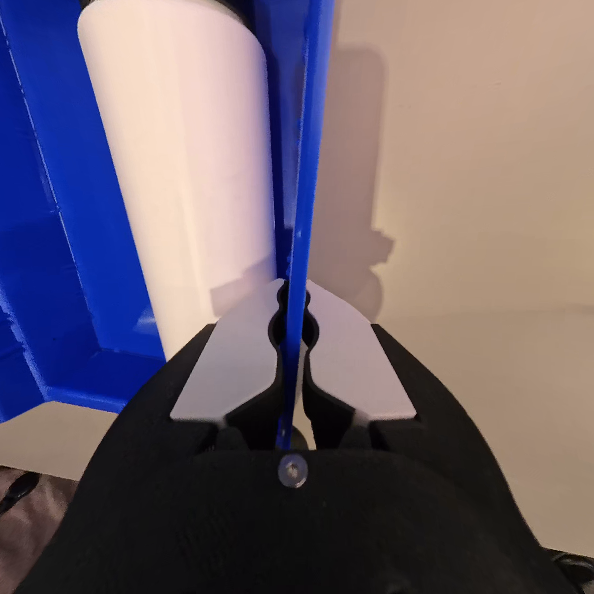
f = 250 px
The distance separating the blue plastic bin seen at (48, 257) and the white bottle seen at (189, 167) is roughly 16.7cm.
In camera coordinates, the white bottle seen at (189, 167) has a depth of 9.9cm.
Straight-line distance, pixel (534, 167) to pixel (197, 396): 20.1cm.
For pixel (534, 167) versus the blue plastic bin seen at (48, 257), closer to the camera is pixel (534, 167).
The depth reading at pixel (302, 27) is 12.1cm.
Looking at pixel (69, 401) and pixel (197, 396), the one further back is pixel (69, 401).
